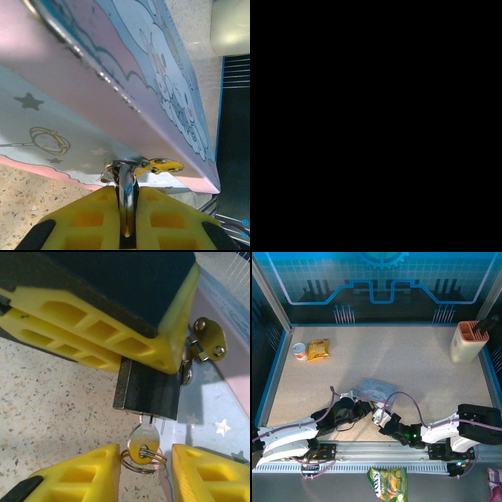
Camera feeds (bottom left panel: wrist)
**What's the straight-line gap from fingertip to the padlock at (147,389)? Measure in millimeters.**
Approximately 34 millimeters.

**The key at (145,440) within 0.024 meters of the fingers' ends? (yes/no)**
yes

